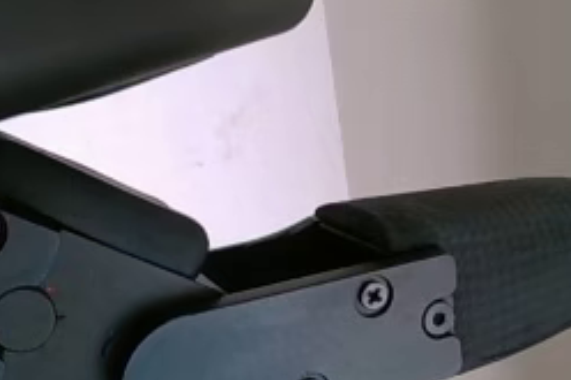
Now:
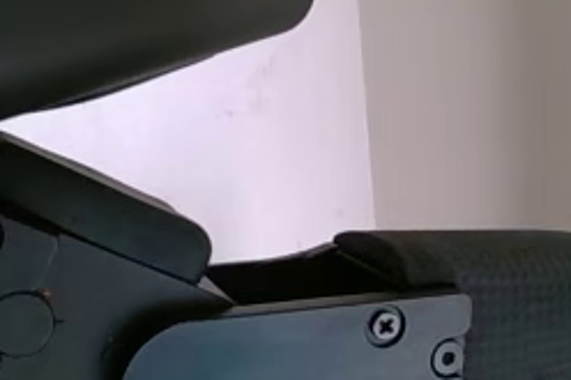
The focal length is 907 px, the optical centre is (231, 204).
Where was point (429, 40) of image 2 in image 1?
[403, 76]
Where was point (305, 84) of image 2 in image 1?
[278, 126]
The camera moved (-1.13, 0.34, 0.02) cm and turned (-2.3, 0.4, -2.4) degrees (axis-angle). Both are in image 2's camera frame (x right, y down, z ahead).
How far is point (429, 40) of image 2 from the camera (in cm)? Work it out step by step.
Same point in image 1: (403, 76)
Lens distortion: small
With the camera's turn undone = (403, 76) rotated by (2.3, -0.4, 2.4) degrees = (404, 46)
Shift in x = 404 − 429 = -25 px
Pixels from centre = 404 − 231 = 173 px
Depth = (focal length × move right − pixels from centre × move ahead) ÷ shift = (907 × (-1.13) − 173 × 0.02) ÷ (-25) = (-1024.91 − 3.46) ÷ (-25) = -1028.37 ÷ (-25) = 41.1 cm
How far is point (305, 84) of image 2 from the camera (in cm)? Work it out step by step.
Same point in image 1: (278, 126)
Lens distortion: small
With the camera's turn undone = (278, 126) rotated by (2.3, -0.4, 2.4) degrees = (276, 91)
Shift in x = 276 − 305 = -29 px
Pixels from centre = 276 − 231 = 45 px
Depth = (focal length × move right − pixels from centre × move ahead) ÷ shift = (907 × (-1.13) − 45 × 0.02) ÷ (-29) = (-1024.91 − 0.9) ÷ (-29) = -1025.81 ÷ (-29) = 35.4 cm
